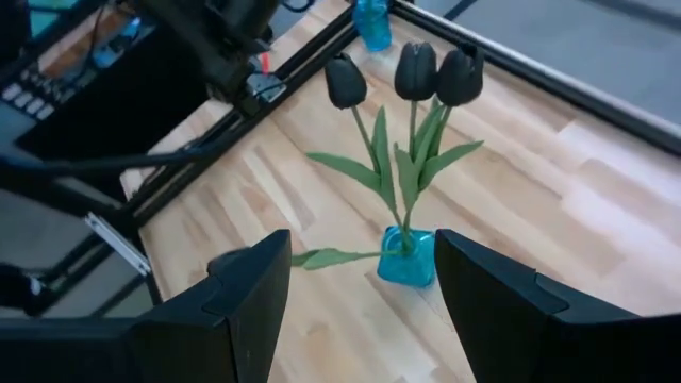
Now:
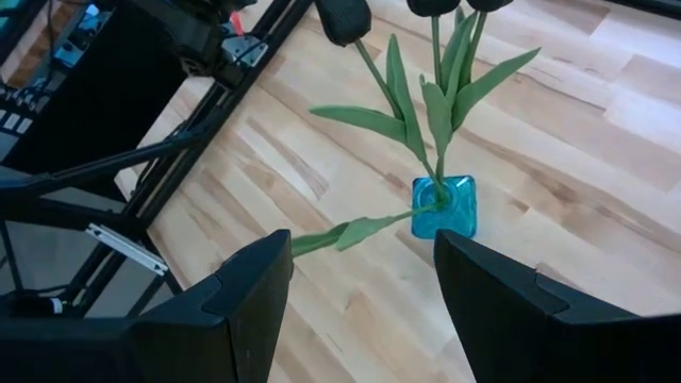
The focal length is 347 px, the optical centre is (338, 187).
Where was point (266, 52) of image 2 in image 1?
[283, 92]
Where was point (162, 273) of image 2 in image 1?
[144, 273]
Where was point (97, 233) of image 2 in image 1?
[93, 223]
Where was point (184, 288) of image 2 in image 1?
[163, 291]
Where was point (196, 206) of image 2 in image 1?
[190, 216]
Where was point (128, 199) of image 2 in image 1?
[128, 198]
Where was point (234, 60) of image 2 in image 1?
[254, 93]
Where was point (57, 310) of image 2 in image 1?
[35, 291]
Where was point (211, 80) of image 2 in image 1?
[229, 106]
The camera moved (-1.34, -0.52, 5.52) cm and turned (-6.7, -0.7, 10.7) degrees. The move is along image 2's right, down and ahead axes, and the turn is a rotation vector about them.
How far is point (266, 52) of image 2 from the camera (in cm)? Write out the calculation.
In image 1: (283, 92)
Lens distortion: small
Corrected for the turn = (283, 92) rotated by (6.7, 0.7, -10.7) degrees = (264, 59)
Disparity in y = 59 - 52 = 7 px, too small to triangulate
Estimated depth ≈ 66.9 cm
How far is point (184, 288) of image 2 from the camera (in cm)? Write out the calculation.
In image 1: (163, 291)
Lens distortion: small
Corrected for the turn = (163, 291) rotated by (6.7, 0.7, -10.7) degrees = (192, 277)
Disparity in y = 277 - 288 = -11 px
Pixels from centre = 277 - 187 = 90 px
Depth = (focal length × move down - pixels from centre × move ahead) / disparity = (347 × (-0.52) - 90 × 5.52) / (-11) = (-180.44 - 496.8) / (-11) = -677.24 / (-11) = 61.6 cm
